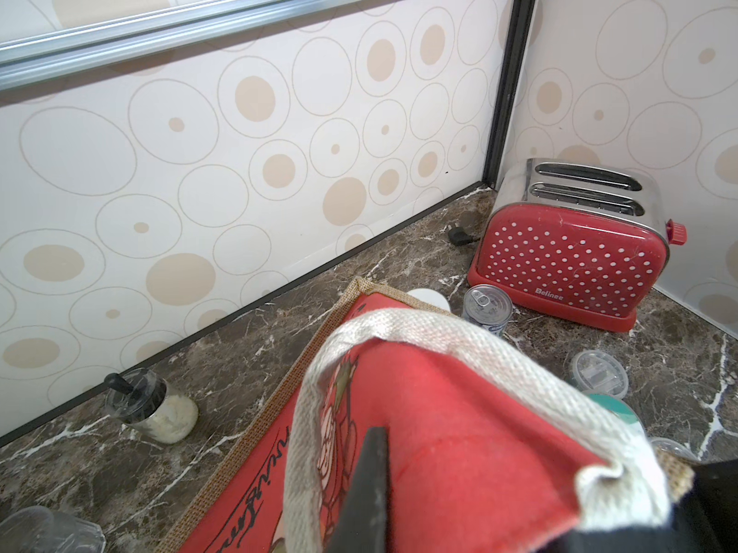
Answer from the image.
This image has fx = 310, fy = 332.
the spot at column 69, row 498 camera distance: 46.0 cm.
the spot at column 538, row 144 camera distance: 70.6 cm.
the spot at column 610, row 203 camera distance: 42.6 cm.
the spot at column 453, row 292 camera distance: 60.1 cm.
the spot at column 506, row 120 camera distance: 73.4 cm.
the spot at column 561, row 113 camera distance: 63.1 cm.
